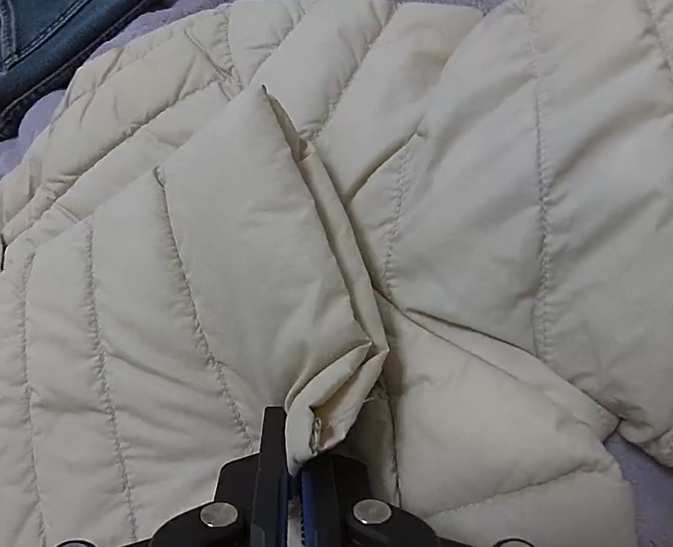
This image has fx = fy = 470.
[INFO] depth to the point at (155, 268): 0.133 m
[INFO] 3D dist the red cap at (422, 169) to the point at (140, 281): no red cap in view
[INFO] the cream puffer jacket at (164, 270) z distance from camera: 0.132 m
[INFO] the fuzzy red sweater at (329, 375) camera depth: fuzzy red sweater not found
